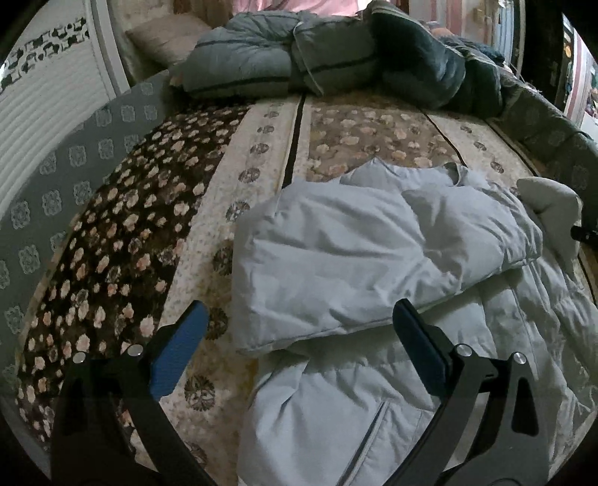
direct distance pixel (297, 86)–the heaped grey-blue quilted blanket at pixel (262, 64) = 7 in
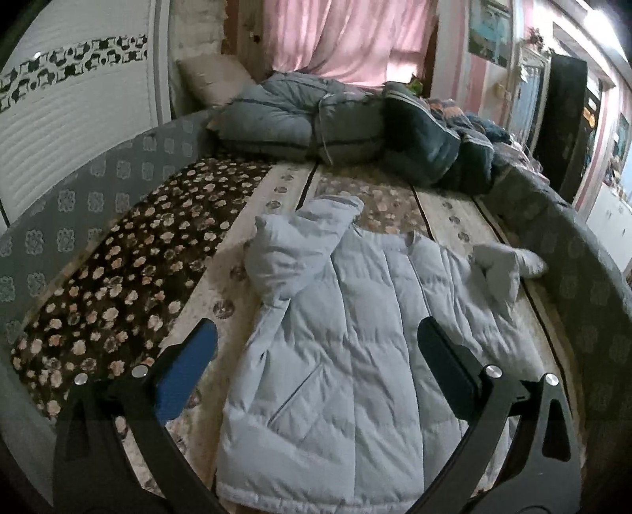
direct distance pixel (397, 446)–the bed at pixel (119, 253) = 32 in
